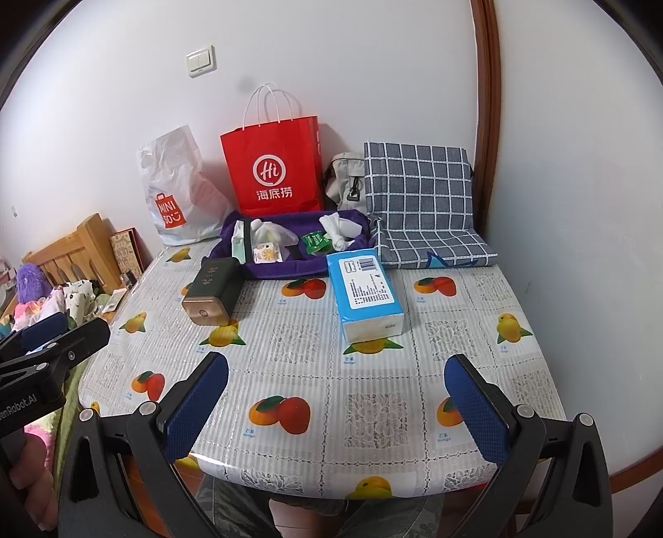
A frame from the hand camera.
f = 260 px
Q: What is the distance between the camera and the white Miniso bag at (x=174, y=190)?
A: 506 mm.
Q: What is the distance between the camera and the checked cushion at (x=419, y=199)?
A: 553 mm.
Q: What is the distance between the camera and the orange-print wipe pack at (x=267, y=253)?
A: 525 mm.
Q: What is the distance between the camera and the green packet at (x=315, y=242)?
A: 539 mm.
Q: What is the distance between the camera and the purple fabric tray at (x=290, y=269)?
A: 479 mm.
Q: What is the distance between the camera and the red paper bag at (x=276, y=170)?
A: 576 mm.
